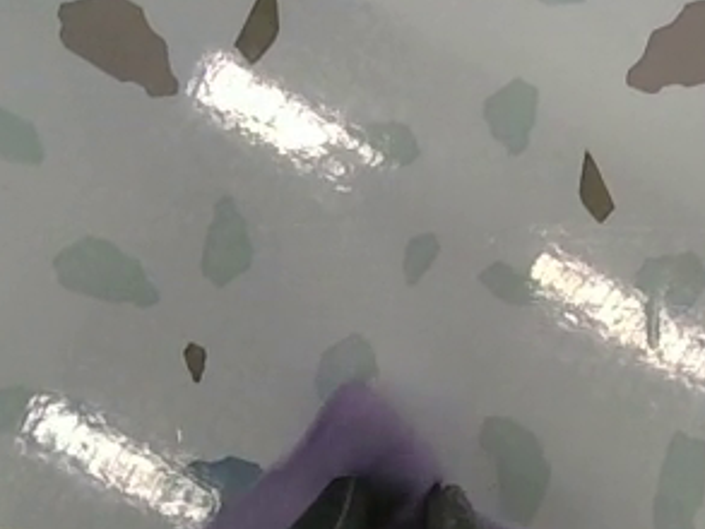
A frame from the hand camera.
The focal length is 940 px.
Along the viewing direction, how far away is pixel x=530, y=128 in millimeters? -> 146
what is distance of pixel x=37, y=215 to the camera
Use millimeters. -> 154
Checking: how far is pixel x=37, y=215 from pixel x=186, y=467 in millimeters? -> 46
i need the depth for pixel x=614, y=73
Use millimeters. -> 144
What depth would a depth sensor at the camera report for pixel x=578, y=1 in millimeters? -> 144
